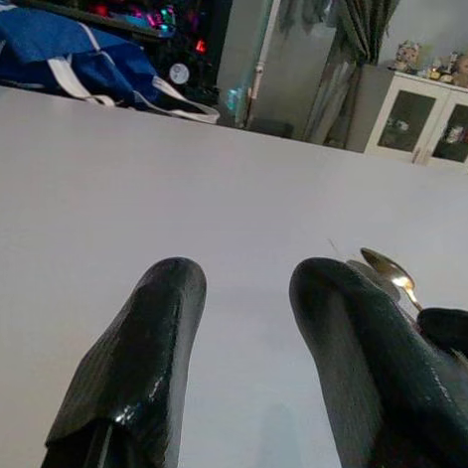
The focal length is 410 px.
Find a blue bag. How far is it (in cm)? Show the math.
Location: (21, 47)
Edges: (77, 96), (94, 29)
Apparent size = √((94 − 77)² + (96 − 29)²) = 69 px
True size ≈ 12.6 cm
Distance from the camera = focal length × true size ÷ apparent size = 410 × 12.6 ÷ 69 = 74.9 cm
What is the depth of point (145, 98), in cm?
82.2
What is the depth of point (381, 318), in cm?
6.9
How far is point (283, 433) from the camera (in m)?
0.20
